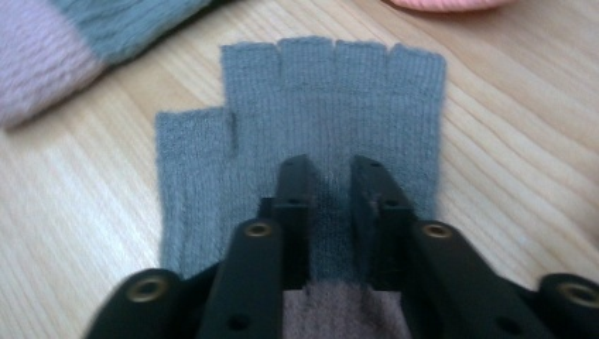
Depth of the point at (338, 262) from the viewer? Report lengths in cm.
9 cm
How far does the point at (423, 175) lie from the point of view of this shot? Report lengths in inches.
4 in
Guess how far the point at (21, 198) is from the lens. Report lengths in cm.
12 cm
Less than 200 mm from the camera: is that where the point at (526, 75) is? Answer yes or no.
yes
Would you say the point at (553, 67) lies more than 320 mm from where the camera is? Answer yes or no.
no
